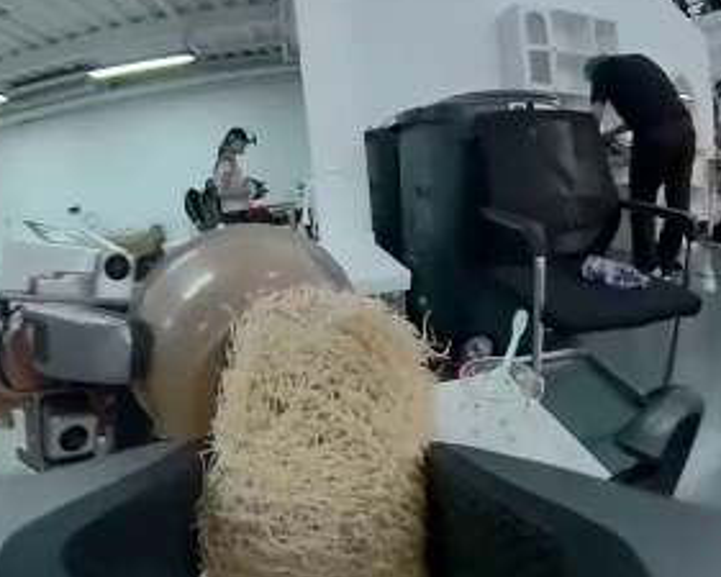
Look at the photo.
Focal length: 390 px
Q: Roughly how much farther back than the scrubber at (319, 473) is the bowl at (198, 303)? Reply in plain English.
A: Estimated 4.6 cm.
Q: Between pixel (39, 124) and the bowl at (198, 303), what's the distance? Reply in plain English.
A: I get 563.1 cm.
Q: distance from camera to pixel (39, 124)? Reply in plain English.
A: That's 364.0 cm.
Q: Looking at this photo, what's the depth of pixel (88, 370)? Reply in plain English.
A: I'd say 12.7 cm.
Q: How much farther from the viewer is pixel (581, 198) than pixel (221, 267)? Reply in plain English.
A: 111.7 cm more distance.
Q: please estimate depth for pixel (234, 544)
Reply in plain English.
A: Its depth is about 8.1 cm.
